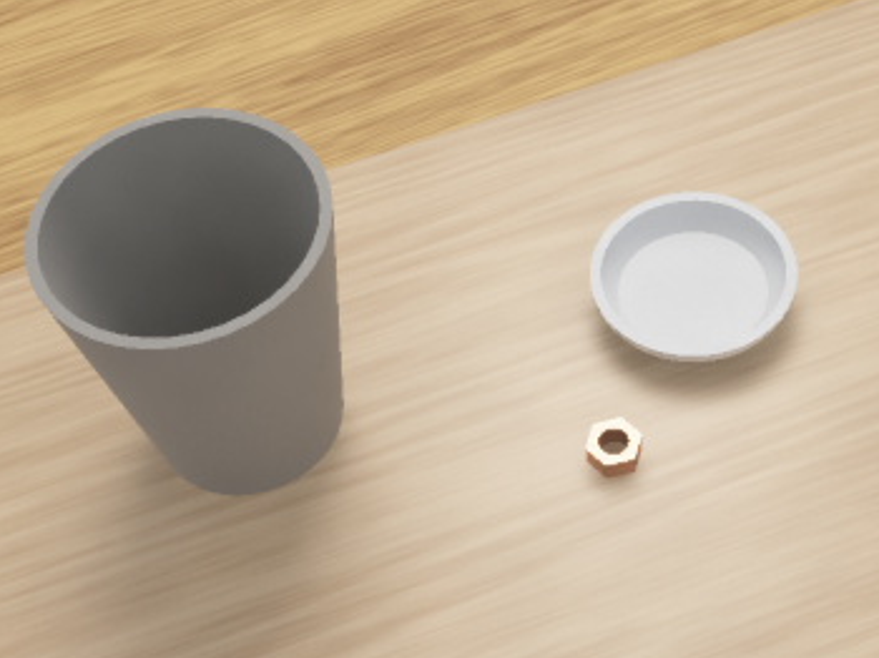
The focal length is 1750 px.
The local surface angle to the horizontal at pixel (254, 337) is 83 deg.
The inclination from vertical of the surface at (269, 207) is 8 deg.
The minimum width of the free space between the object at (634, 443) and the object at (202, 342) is 7 cm.
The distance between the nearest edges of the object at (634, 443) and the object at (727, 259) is 2 cm.
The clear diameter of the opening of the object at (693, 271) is 5 cm.
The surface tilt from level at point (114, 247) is 82 deg.
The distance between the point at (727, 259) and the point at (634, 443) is 7 cm.
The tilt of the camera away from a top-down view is 37 deg.
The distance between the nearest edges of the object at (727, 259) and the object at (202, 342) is 7 cm.
